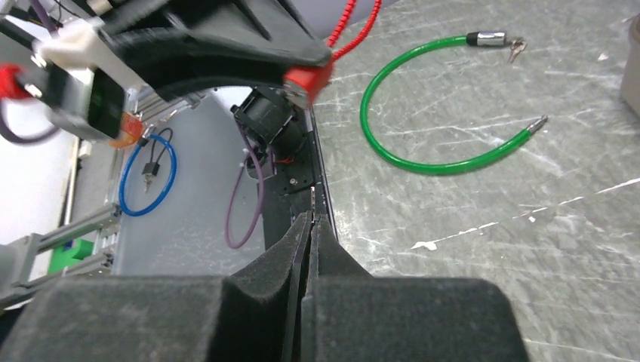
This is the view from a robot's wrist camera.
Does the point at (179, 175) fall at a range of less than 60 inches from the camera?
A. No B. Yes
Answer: B
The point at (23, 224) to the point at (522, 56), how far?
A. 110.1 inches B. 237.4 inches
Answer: A
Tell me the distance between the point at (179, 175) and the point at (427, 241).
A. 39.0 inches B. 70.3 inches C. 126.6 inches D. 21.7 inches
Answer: D
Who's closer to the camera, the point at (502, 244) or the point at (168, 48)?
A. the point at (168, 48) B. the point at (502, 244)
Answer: A
